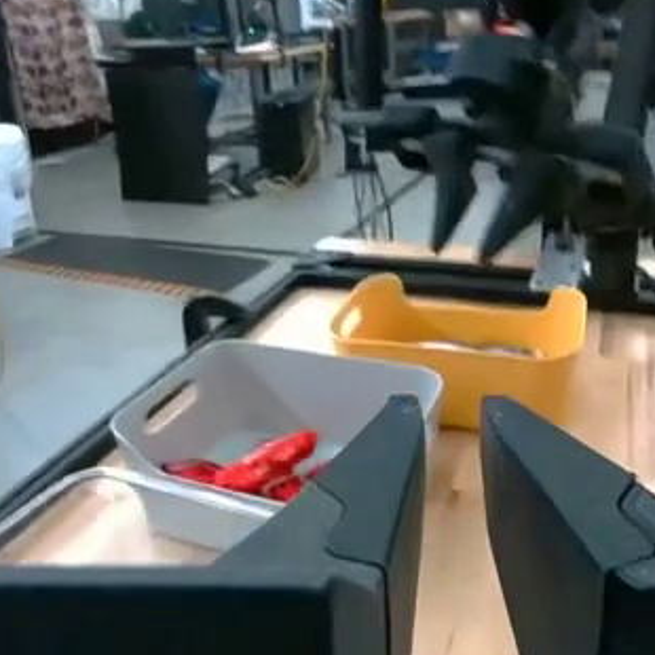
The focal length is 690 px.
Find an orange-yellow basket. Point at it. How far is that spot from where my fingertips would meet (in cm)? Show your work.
Where the fingertips would meet: at (454, 423), depth ≈ 11.0 cm
Orange-yellow basket: at (406, 328), depth ≈ 66.6 cm
Ahead = object depth − fingertip depth = 66.6 − 11.0 = 55.6 cm
Right of the fingertips ≈ 0.6 cm
Down from the fingertips ≈ 0.5 cm
Distance = √(ahead² + right² + down²) = √(55.6² + 0.6² + 0.5²) = 55.6 cm
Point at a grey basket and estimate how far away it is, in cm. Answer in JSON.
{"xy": [250, 391], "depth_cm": 54.7}
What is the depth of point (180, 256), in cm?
356.8
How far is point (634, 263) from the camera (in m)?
0.729
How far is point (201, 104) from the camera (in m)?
4.214
